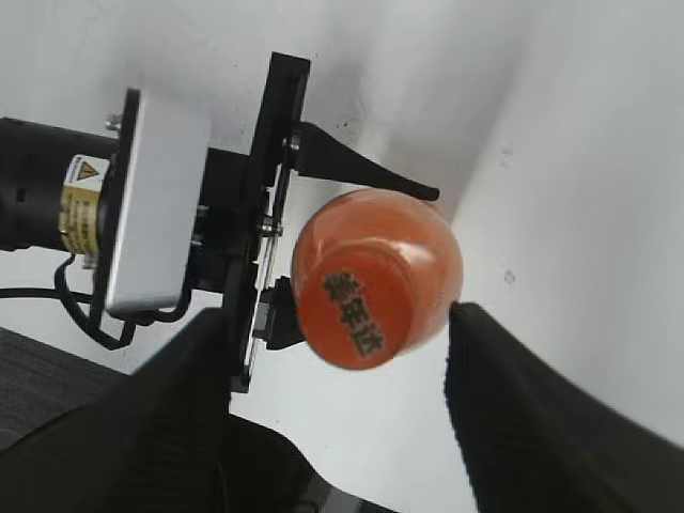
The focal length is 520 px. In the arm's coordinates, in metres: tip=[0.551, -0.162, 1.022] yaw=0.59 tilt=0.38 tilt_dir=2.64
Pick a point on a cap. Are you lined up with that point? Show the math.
Cap: at (353, 315)
Spot straight below the gripper: (344, 338)
Error right in the image ≈ 0.003 m
Error up in the image ≈ 0.006 m
Image right, in the arm's axes = (cos(yaw), sin(yaw)) = (cos(0.59), sin(0.59)) = (0.831, 0.556)
Image up, in the arm's axes = (-sin(yaw), cos(yaw)) = (-0.556, 0.831)
Move = error right * image right + error up * image up = 0.003 * (0.831, 0.556) + 0.006 * (-0.556, 0.831) = (-0.001, 0.007) m
Goal = tip + move = (0.551, -0.162) + (-0.001, 0.007) = (0.550, -0.155) m
Distance to move = sqrt((-0.001)^2 + 0.007^2) = 0.007 m
Lined up (within 0.02 m)? 0.007 < 0.02, so yes
